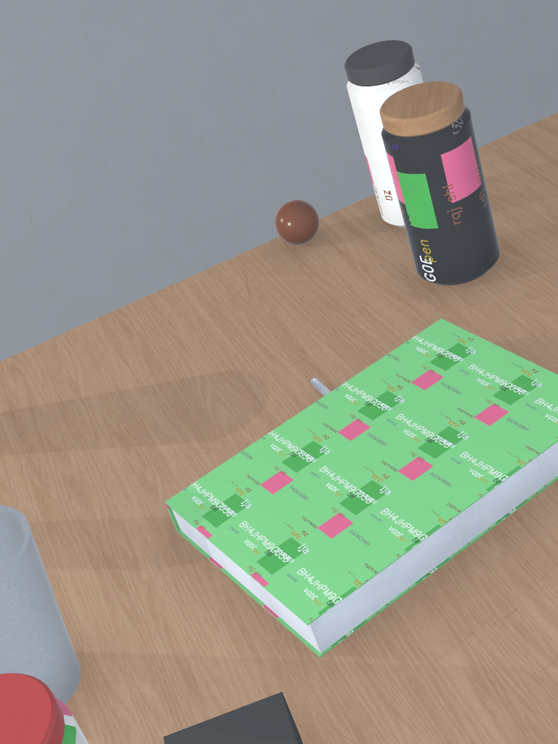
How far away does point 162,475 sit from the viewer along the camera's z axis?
95.6 centimetres

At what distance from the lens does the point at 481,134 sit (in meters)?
1.551

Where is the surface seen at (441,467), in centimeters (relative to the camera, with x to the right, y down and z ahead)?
(10.2, 6.0, 83.3)

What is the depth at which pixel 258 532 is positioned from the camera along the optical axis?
831 millimetres

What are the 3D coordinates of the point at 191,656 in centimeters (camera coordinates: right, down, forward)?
(-5.3, 17.2, 80.1)

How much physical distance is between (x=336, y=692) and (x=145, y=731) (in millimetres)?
113

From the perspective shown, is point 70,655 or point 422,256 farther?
point 422,256

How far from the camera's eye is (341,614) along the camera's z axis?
77.1 centimetres

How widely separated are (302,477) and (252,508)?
0.128 ft

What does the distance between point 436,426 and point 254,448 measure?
0.414 feet

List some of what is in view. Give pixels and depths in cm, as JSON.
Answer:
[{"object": "jar", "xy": [439, 182], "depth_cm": 99.3}, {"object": "ball", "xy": [297, 221], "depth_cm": 114.7}]

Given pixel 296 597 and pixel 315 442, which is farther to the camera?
pixel 315 442

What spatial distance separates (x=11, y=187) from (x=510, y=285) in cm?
58.9

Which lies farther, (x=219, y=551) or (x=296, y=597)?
(x=219, y=551)

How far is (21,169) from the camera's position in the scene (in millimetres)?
1372

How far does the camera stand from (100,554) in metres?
0.903

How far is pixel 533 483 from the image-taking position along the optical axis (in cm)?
82.7

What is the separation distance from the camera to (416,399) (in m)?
0.897
